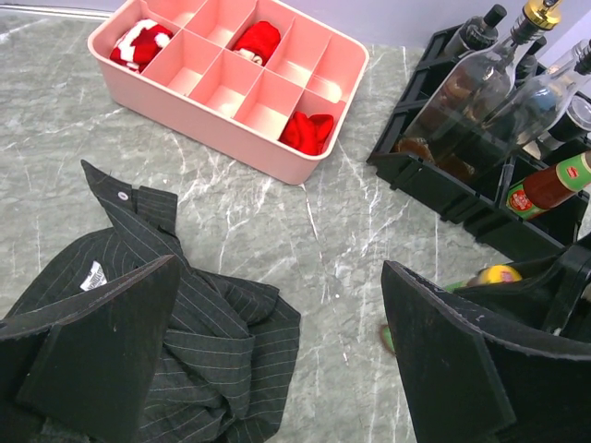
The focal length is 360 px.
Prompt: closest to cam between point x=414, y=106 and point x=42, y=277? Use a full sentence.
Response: Of point x=414, y=106 and point x=42, y=277, nearest the camera position is point x=42, y=277.

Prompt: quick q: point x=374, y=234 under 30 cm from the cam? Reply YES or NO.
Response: NO

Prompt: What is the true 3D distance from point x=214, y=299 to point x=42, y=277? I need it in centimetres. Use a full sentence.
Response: Point x=42, y=277 lies at a distance from point x=214, y=299 of about 17.5 cm.

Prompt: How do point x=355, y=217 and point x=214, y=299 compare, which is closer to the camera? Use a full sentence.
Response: In the comparison between point x=355, y=217 and point x=214, y=299, the closer to the camera is point x=214, y=299.

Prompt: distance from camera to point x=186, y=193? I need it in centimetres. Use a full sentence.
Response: Measured from the camera, point x=186, y=193 is 45.2 cm away.

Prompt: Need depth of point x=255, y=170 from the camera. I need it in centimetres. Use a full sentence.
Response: The depth at point x=255, y=170 is 49.1 cm.

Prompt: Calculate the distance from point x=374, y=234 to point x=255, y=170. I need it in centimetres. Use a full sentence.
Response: The distance from point x=374, y=234 to point x=255, y=170 is 18.6 cm.

